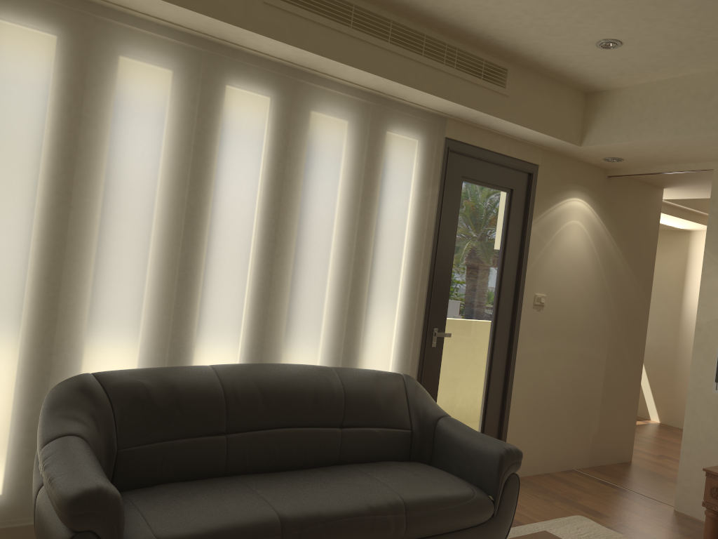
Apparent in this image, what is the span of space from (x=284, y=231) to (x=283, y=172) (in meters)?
0.34

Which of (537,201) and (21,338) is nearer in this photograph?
(21,338)

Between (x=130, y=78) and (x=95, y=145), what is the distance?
1.25 ft

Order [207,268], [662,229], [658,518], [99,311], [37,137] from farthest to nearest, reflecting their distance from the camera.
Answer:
[662,229] → [658,518] → [207,268] → [99,311] → [37,137]

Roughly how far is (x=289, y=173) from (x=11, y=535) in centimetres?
228

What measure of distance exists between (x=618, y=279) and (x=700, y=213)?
7.57ft

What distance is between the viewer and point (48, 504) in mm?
2320

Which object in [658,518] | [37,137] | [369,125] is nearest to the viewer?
[37,137]

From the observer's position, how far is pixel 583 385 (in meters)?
5.38

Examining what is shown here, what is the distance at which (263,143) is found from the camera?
3484mm

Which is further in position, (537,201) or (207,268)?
(537,201)

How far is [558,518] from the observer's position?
4135 mm

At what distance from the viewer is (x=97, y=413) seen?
2.72 m

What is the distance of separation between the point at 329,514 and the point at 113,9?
2543 mm

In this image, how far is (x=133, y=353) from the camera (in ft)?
10.3

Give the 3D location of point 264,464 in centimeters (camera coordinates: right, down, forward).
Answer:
(-47, 98, 311)

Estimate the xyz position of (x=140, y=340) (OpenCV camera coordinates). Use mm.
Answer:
(-1111, 362, 3164)

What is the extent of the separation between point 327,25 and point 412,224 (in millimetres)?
1390

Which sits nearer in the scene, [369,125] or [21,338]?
[21,338]

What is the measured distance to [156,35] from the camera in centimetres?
311

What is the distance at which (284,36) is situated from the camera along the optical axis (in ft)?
10.5

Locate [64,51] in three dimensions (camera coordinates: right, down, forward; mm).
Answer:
(-1364, -1007, 2877)

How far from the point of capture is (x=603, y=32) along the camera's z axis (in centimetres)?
356
